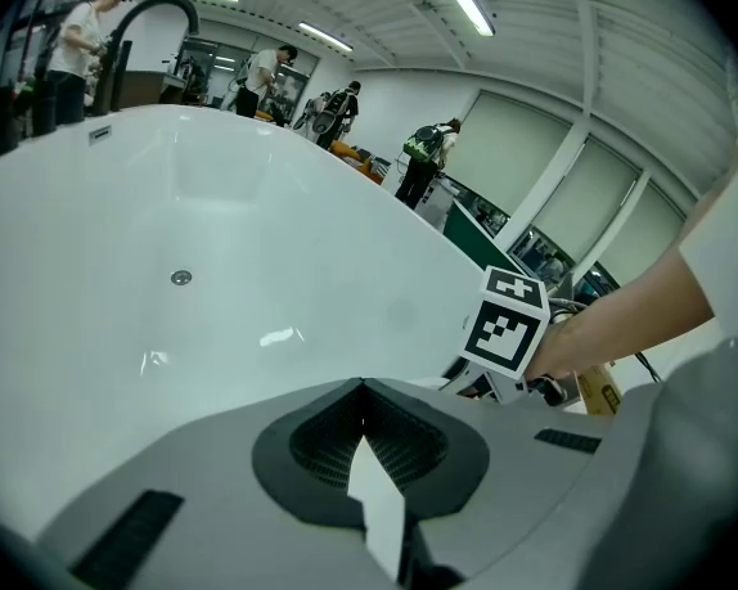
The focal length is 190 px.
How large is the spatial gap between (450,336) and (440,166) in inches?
92.36

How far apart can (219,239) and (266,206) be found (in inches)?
12.49

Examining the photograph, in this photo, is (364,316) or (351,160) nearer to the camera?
(364,316)

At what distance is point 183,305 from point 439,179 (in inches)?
109.69

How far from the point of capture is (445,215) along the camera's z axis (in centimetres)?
264.2

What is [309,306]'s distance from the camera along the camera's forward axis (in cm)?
56.0

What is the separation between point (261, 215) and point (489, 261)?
1989mm

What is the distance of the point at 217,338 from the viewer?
0.430m

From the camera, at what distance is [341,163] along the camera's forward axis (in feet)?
1.704

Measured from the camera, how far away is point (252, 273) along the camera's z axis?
0.627 m

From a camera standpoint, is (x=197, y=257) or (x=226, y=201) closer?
(x=197, y=257)

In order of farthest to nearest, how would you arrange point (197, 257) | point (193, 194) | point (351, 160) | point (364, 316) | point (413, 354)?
1. point (351, 160)
2. point (193, 194)
3. point (197, 257)
4. point (364, 316)
5. point (413, 354)

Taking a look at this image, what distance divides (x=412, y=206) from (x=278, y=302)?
204.2cm

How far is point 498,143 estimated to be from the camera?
7.073 feet

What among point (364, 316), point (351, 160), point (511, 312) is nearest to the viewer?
point (511, 312)

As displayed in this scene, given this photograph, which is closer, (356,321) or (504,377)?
(504,377)

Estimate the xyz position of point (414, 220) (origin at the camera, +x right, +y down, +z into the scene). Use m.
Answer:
(0.090, -0.146, 0.361)

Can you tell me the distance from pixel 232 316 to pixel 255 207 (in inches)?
27.60

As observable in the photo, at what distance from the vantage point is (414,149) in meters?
1.651

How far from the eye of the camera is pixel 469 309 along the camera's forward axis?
29.9 centimetres

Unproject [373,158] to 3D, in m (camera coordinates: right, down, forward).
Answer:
(0.110, -2.726, 3.394)

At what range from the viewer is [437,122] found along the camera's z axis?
8.638ft

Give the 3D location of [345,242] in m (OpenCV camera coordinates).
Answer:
(-0.060, -0.135, 0.483)
